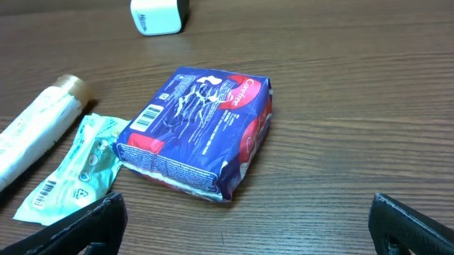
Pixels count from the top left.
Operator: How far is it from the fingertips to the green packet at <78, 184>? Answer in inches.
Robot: My estimate: 8.2 inches.
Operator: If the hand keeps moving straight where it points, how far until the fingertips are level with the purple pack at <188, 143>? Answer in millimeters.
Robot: Around 114 millimeters forward.
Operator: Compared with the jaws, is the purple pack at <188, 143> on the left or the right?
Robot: The answer is left.
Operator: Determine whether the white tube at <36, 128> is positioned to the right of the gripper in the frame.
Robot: no
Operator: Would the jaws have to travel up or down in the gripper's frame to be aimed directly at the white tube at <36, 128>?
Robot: You'd move down.
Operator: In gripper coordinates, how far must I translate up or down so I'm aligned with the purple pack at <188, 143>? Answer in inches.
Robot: You'd move 1.6 inches down.
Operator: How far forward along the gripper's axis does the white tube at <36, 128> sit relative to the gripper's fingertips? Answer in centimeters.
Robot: Roughly 18.1 centimeters.
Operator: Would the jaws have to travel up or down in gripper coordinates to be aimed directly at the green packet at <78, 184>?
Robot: Move down.
